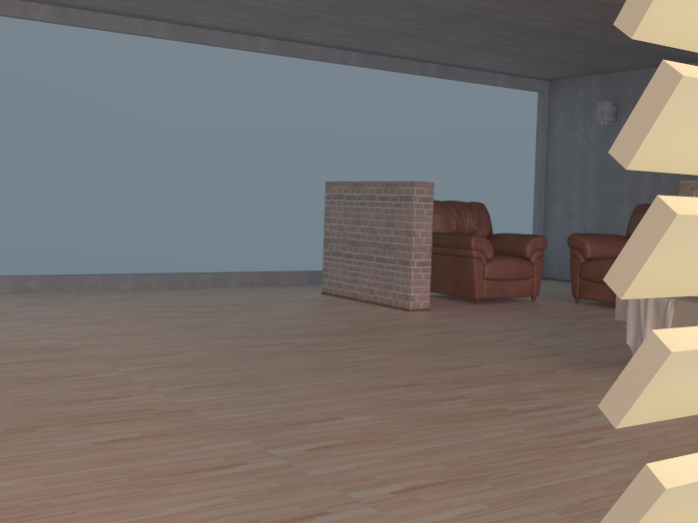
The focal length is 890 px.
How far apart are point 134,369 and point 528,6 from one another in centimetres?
428

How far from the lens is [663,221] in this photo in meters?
0.41

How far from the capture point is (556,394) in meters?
4.12

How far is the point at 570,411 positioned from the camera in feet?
12.4

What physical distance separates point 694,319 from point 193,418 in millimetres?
2337

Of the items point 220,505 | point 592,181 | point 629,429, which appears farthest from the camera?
point 592,181

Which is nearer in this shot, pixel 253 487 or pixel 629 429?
pixel 253 487

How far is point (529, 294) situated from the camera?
8.18 m

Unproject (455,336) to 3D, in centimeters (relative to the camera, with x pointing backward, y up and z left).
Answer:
(-587, -50, -71)

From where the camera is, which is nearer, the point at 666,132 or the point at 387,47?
the point at 666,132

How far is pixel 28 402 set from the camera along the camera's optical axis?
373 centimetres

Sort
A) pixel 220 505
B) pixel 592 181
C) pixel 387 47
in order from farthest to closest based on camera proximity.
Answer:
pixel 592 181
pixel 387 47
pixel 220 505

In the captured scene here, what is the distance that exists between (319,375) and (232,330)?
5.10 feet

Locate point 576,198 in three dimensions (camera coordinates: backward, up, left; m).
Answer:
(-10.47, 0.76, -2.73)

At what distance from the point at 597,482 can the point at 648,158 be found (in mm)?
2581

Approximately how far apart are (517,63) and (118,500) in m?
7.99

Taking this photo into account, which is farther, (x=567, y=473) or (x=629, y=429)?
(x=629, y=429)

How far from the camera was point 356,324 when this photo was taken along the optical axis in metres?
6.32

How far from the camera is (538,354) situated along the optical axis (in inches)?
206

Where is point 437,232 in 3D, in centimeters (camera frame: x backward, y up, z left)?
(-837, 28, -84)

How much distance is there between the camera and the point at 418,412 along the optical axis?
371 centimetres

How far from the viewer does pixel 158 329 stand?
5.82m

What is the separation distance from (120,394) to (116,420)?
46cm
